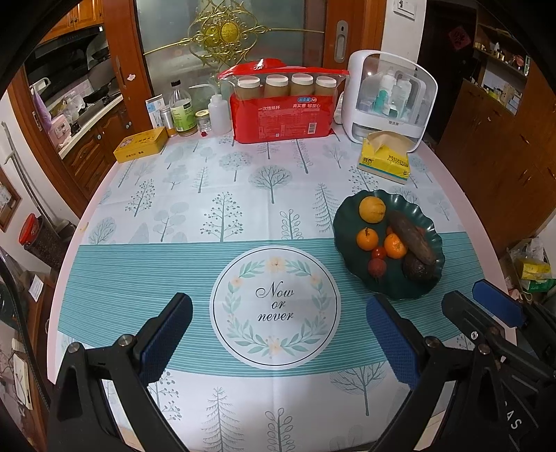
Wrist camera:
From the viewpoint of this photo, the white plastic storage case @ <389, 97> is 46.2 centimeters away.
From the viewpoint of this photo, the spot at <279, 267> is 34.4 centimeters away.
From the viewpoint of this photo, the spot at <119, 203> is 43.6 centimeters away.
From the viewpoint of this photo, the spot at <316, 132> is 55.3 centimeters away.
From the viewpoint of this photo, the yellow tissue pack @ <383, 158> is 43.7 centimeters away.
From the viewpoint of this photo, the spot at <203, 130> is 59.5 centimeters away.
